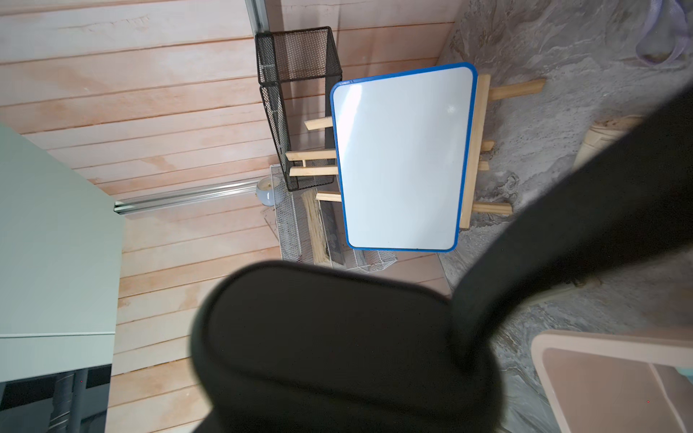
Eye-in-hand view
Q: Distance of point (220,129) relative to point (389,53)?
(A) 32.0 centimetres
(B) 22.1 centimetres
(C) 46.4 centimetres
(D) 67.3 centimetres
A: C
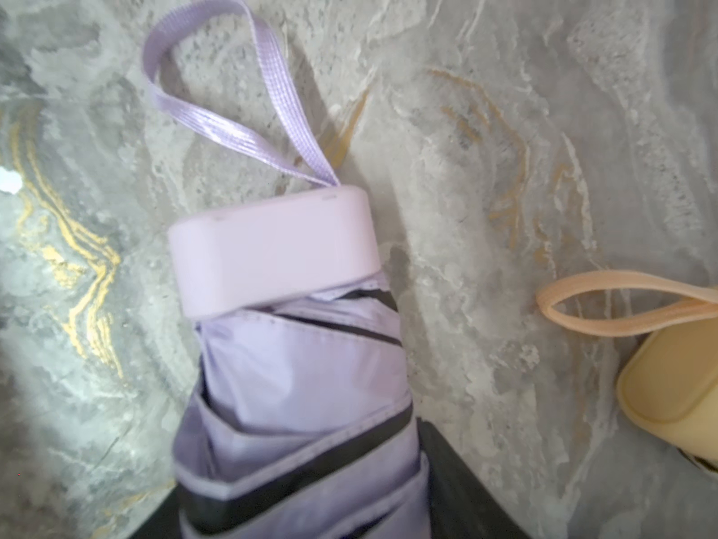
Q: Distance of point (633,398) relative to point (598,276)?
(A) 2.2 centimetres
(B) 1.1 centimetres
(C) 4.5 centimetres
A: C
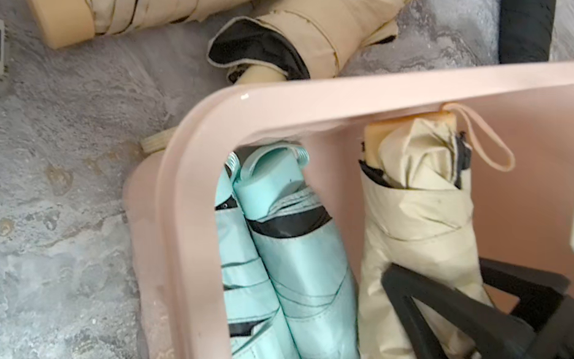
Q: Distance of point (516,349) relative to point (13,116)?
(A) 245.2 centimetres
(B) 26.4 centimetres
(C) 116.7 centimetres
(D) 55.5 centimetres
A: B
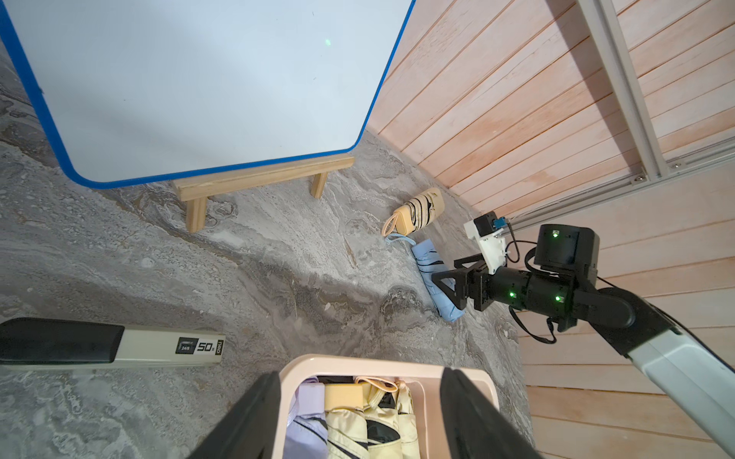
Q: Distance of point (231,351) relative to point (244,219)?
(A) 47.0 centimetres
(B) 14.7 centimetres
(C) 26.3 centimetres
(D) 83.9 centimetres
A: B
